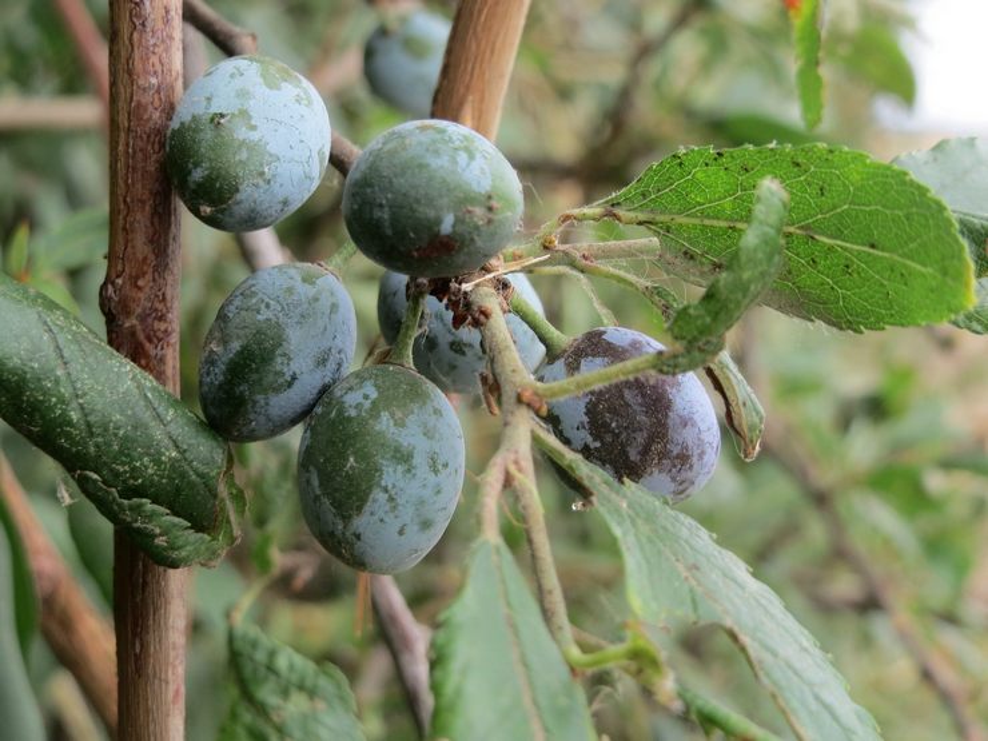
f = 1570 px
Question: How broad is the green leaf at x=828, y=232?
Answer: 18 mm.

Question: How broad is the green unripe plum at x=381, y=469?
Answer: 17 mm.

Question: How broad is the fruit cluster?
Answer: 41 mm.

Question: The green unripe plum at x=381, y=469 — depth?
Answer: 168 mm.

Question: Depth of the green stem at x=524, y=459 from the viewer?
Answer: 156 mm.

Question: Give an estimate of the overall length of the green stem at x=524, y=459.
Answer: 37 mm.

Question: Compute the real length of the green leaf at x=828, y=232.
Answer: 45 mm.

